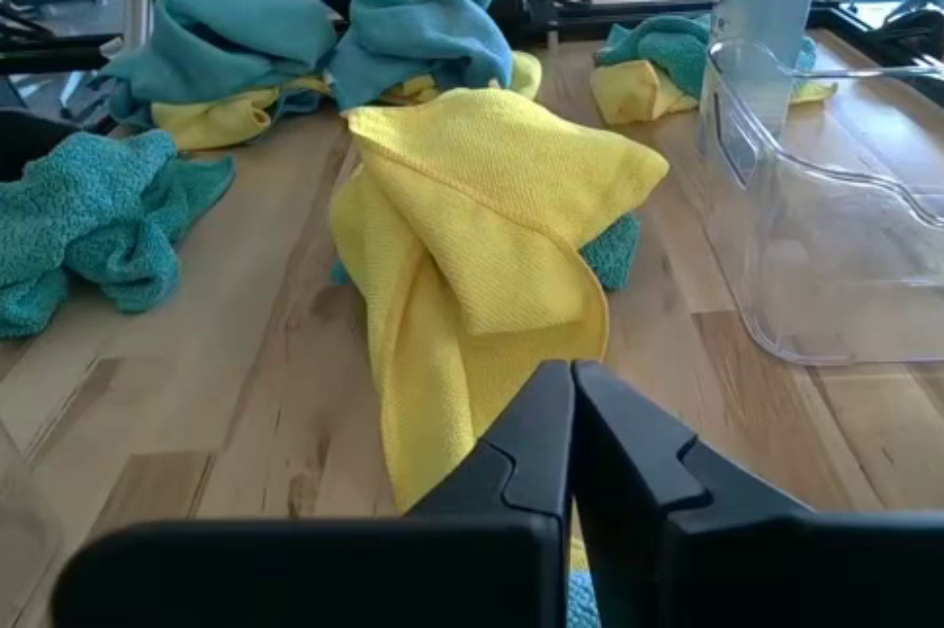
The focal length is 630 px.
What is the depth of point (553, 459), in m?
0.070
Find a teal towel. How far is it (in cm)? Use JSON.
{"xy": [104, 203], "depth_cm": 34.7}
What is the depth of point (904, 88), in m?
0.565
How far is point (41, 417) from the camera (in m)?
0.294
